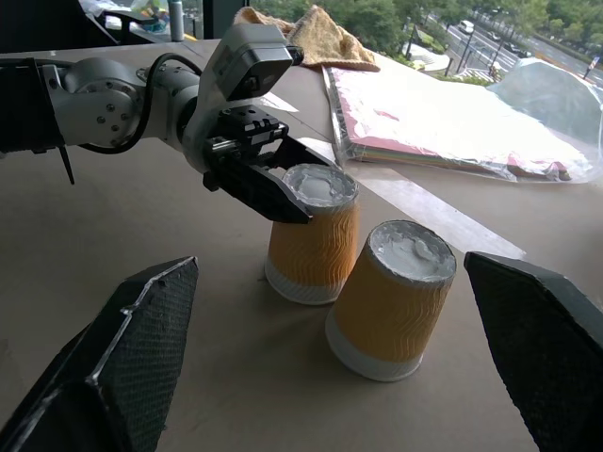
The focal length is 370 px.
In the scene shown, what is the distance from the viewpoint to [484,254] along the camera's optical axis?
0.316 ft

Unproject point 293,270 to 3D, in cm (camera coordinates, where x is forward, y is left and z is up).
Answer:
(25.9, 0.2, -3.2)

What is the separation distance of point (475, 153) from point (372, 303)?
0.335 metres

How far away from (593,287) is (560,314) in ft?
1.080

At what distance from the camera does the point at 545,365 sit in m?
0.069

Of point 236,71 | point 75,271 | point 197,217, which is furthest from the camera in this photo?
point 197,217

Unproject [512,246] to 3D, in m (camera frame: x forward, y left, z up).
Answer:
(0.350, -0.205, -0.020)

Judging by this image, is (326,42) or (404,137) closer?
(404,137)

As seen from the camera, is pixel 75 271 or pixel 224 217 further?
pixel 224 217

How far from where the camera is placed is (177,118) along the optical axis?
0.930 ft

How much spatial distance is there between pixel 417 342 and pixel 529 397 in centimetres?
15.5

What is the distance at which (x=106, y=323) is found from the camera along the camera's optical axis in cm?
6.5

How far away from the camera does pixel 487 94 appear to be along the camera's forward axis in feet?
2.069

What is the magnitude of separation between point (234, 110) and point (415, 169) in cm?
26.1

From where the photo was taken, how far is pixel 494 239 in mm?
356

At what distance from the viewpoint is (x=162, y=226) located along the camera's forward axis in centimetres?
31.5

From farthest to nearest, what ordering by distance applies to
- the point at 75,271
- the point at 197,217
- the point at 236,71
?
1. the point at 197,217
2. the point at 75,271
3. the point at 236,71

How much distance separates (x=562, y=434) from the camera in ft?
0.213

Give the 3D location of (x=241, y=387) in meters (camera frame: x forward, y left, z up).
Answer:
(0.226, 0.033, -0.099)

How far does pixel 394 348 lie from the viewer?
221 millimetres

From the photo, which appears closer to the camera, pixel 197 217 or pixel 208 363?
pixel 208 363

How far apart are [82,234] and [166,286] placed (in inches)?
10.21

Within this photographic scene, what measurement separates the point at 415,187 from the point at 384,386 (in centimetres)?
24.1
